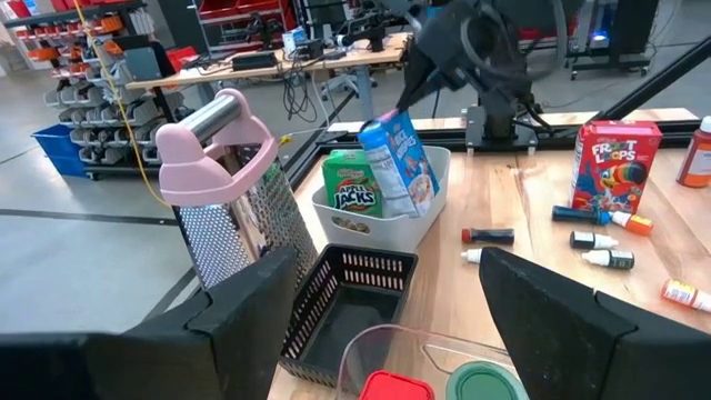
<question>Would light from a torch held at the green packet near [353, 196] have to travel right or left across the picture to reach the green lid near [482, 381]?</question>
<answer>right</answer>
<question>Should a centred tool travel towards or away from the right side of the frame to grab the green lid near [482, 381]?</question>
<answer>towards</answer>
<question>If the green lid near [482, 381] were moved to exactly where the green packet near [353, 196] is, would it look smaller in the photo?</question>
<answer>yes</answer>
